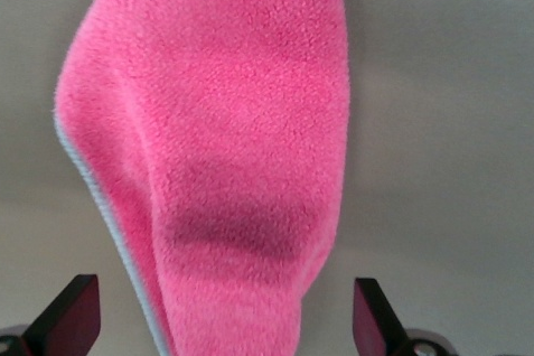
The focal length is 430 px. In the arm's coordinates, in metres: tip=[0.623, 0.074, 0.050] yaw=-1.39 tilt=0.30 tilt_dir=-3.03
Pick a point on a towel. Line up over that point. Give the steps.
Towel: at (203, 92)
Where the gripper would land: (234, 242)
Offset right in the image ≈ -0.010 m
Offset up in the image ≈ 0.066 m
Image right, in the arm's axes = (cos(yaw), sin(yaw)) = (cos(-1.39), sin(-1.39)) = (0.180, -0.984)
Image up, in the arm's axes = (-sin(yaw), cos(yaw)) = (0.984, 0.180)
Move = offset right * image right + offset up * image up = -0.010 * (0.180, -0.984) + 0.066 * (0.984, 0.180) = (0.063, 0.022) m
Target = tip + move = (0.623, 0.074) + (0.063, 0.022) = (0.686, 0.096) m
Distance to move = sqrt(0.063^2 + 0.022^2) = 0.067 m
Lined up before the move (within 0.02 m)? 0.067 >= 0.02, so no
